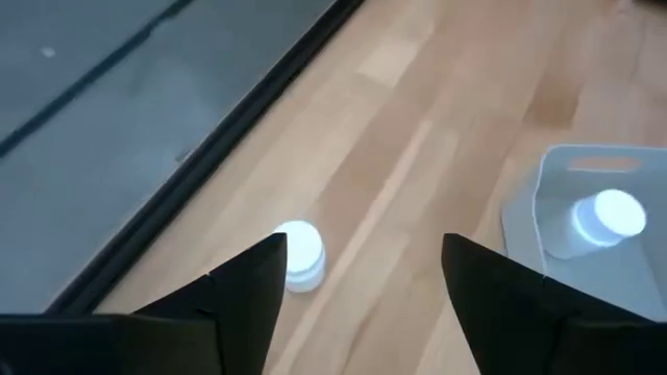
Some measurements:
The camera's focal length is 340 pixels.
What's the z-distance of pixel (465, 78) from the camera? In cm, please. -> 38.8 cm.
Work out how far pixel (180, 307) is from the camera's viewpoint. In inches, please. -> 2.4 in.
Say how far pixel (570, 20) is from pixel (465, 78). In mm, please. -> 192 mm.
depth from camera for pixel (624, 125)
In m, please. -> 0.362 m.
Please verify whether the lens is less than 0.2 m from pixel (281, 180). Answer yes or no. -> No.
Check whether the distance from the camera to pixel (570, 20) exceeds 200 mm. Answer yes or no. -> Yes.
